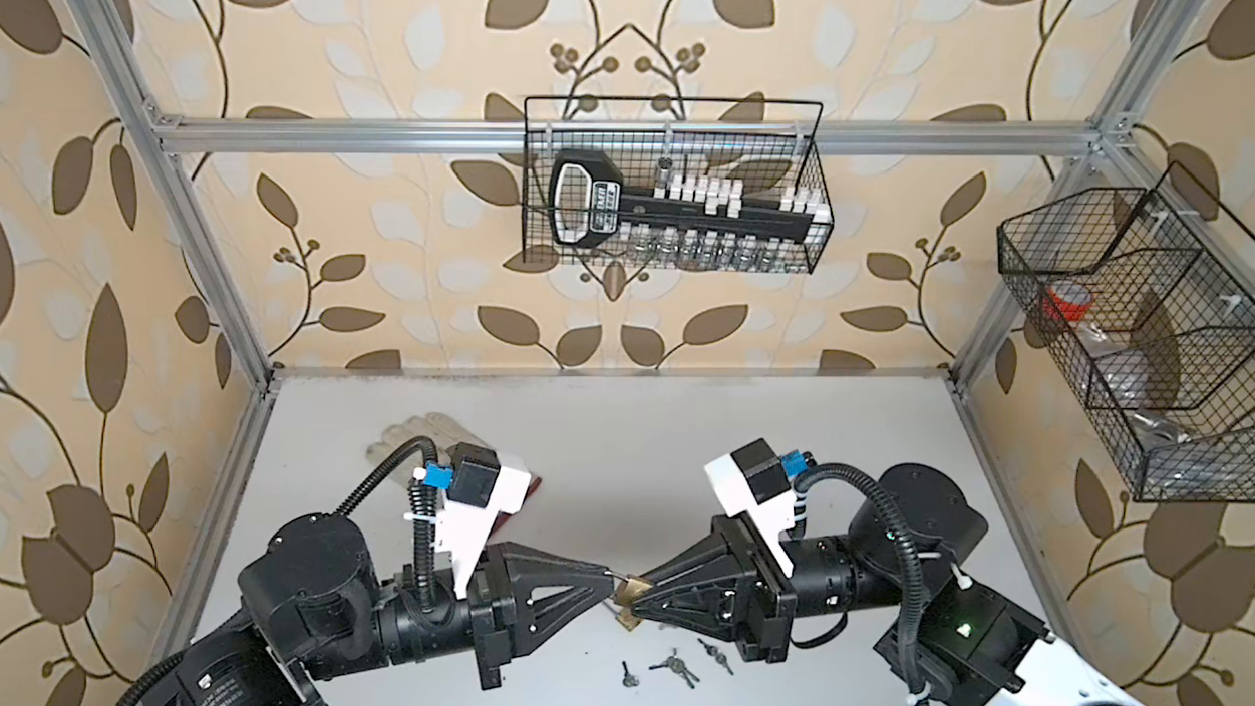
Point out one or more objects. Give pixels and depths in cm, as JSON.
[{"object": "black padlock loose keys", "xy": [677, 665], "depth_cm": 90.8}]
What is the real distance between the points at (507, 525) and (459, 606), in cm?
52.4
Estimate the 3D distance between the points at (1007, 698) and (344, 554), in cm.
42.0
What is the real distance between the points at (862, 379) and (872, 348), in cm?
5.6
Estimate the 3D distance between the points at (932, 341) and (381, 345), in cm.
91.4
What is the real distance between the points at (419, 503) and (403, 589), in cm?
6.4
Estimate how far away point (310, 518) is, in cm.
43.1
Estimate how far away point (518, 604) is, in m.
0.482
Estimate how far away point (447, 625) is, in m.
0.468
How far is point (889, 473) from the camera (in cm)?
48.4
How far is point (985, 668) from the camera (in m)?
0.475
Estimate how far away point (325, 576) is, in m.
0.406
